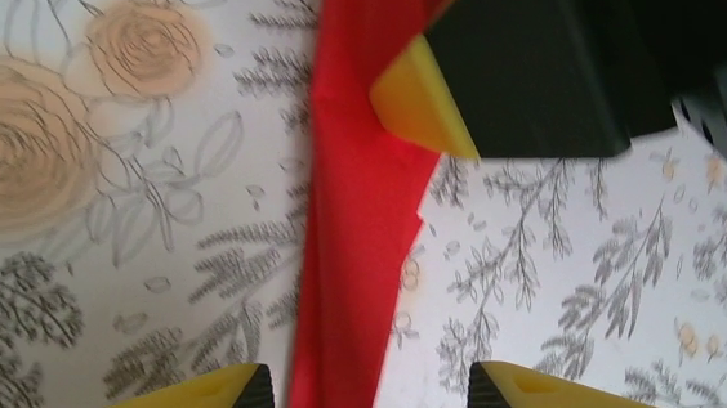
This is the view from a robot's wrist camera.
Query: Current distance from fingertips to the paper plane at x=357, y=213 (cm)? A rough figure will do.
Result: roughly 6 centimeters
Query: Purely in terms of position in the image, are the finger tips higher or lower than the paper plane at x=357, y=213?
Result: lower
